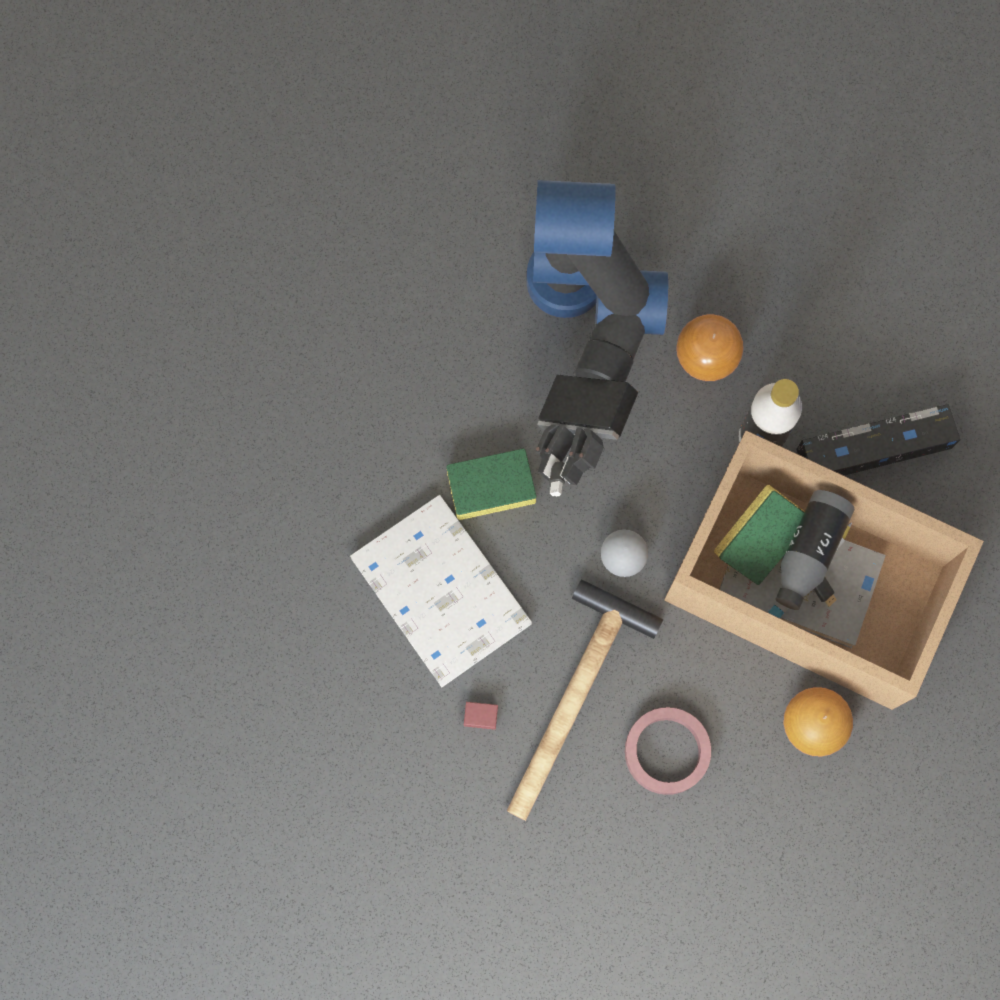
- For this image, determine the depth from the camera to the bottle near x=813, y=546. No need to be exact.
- 190 cm.
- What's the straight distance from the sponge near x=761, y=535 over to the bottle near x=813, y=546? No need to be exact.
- 7 cm.
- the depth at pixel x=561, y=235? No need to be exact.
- 174 cm.
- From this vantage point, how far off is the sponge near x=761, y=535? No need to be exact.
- 196 cm.
